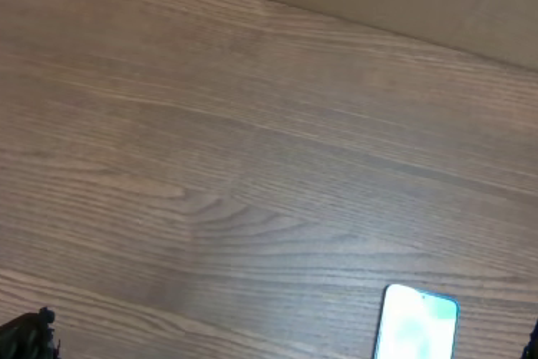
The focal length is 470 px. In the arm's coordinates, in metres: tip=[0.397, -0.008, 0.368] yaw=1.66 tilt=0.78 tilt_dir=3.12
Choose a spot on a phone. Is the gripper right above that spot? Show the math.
Phone: pixel (415, 341)
Spot straight below the gripper: (231, 331)
Gap right in the picture ≈ 0.180 m
Gap up in the picture ≈ -0.007 m
Picture right, in the arm's axes = (cos(yaw), sin(yaw)) = (cos(1.66), sin(1.66)) = (-0.089, 0.996)
Picture up, in the arm's axes = (-sin(yaw), cos(yaw)) = (-0.996, -0.089)
Move = gap right · picture right + gap up · picture up = 0.180 · (-0.089, 0.996) + (-0.007) · (-0.996, -0.089) = (-0.009, 0.180) m
Target = tip + move = (0.397, -0.008) + (-0.009, 0.180) = (0.388, 0.172) m
Length of the move = √((-0.009)² + 0.180²) = 0.180 m
Lined up (within 0.02 m)? 0.180 ≥ 0.02, so no
